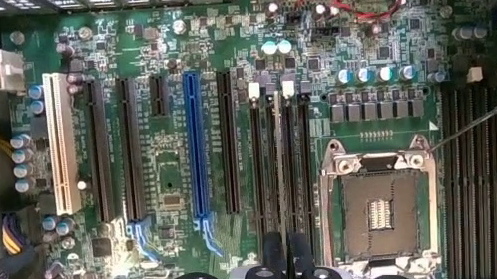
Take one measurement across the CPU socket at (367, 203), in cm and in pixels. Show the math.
Real span ≈ 7.8 cm
Edge pixels: (320, 206), (437, 201)
Apparent span = √((437 − 320)² + (206 − 201)²) = 117 px
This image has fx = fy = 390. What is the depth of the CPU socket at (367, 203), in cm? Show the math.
Distance from the camera = focal length × real span / apparent span = 390 × 7.8 / 117 = 26.0 cm
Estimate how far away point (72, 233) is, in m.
0.254
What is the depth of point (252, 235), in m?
0.258
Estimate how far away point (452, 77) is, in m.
0.251
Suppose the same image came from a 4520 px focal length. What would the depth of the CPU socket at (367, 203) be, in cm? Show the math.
Distance from the camera = focal length × real span / apparent span = 4520 × 7.8 / 117 = 301.3 cm
